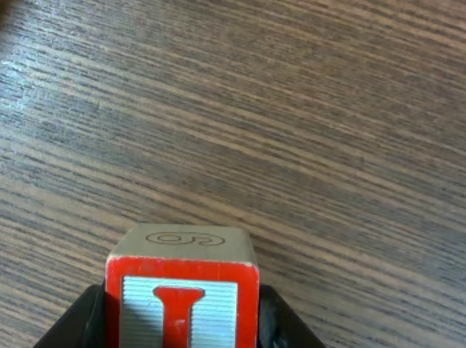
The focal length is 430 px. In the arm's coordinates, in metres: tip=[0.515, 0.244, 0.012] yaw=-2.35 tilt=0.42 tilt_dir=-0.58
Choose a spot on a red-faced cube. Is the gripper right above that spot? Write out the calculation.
Red-faced cube: pixel (180, 268)
Spot straight below the gripper: (180, 306)
Gap right in the picture ~ 0.001 m
Gap up in the picture ~ 0.011 m
Picture right, in the arm's axes = (cos(yaw), sin(yaw)) = (cos(-2.35), sin(-2.35)) = (-0.703, -0.711)
Picture up, in the arm's axes = (-sin(yaw), cos(yaw)) = (0.711, -0.703)
Move = gap right * picture right + gap up * picture up = 0.001 * (-0.703, -0.711) + 0.011 * (0.711, -0.703) = (0.007, -0.008) m
Target = tip + move = (0.515, 0.244) + (0.007, -0.008) = (0.522, 0.236) m
Distance to move = sqrt(0.007**2 + (-0.008)**2) = 0.011 m
Lined up (within 0.02 m)? 0.011 < 0.02, so yes
